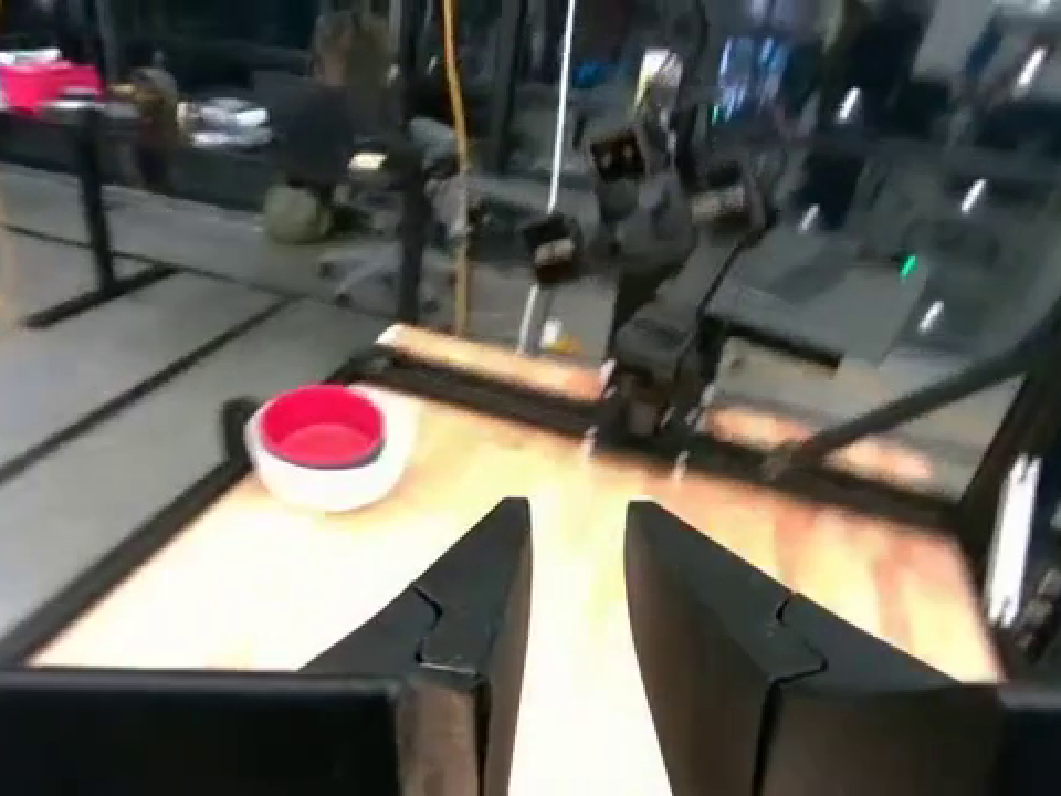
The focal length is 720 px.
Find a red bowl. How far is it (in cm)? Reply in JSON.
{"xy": [321, 423], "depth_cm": 73.9}
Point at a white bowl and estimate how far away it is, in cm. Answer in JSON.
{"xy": [321, 489], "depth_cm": 67.3}
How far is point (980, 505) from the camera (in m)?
0.739
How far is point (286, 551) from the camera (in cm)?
64.5
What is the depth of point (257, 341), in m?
2.737
